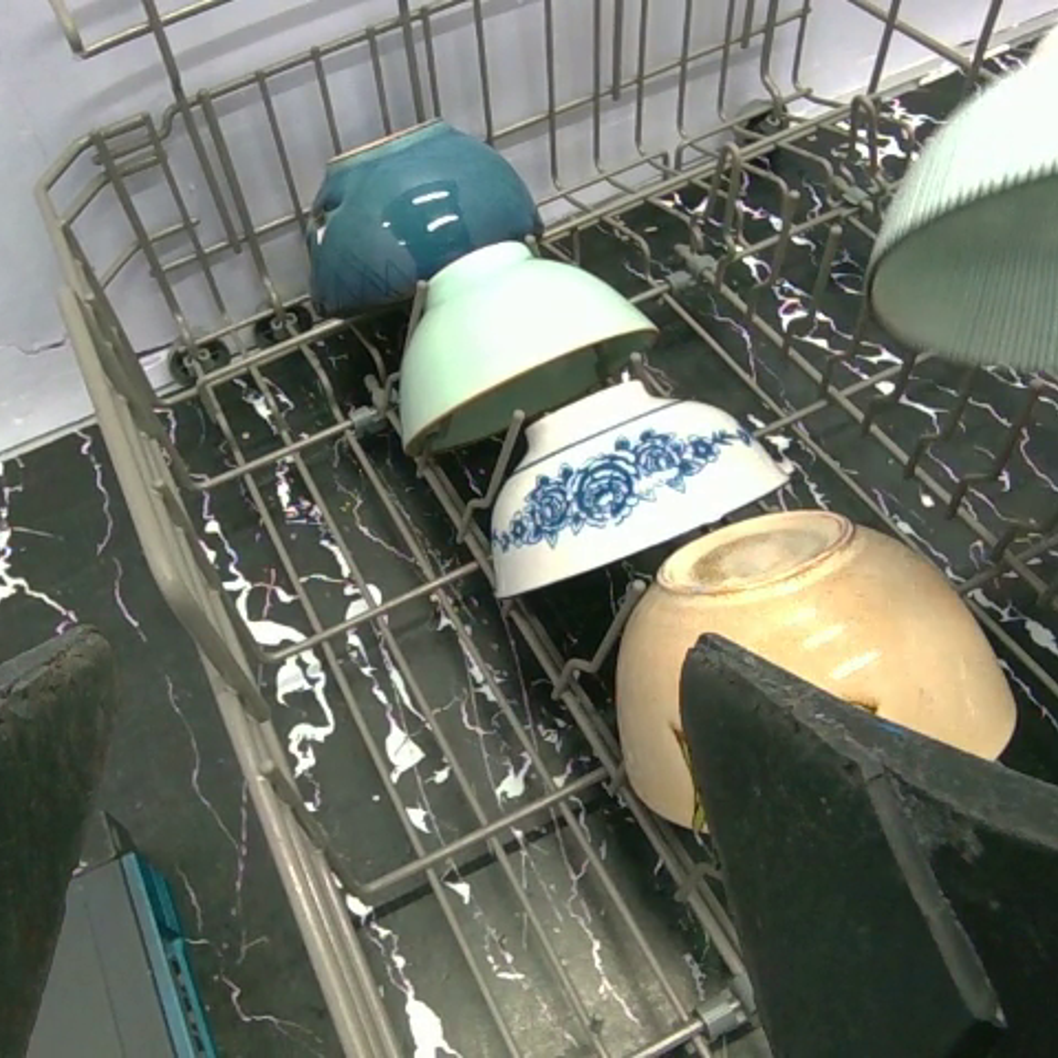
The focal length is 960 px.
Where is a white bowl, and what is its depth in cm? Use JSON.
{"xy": [638, 468], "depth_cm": 32.1}
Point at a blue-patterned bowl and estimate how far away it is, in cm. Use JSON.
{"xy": [424, 197], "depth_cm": 43.9}
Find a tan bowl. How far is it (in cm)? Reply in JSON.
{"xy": [794, 583], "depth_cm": 26.2}
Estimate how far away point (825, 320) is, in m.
0.511
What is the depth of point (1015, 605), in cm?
40.7
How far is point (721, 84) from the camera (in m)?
0.570
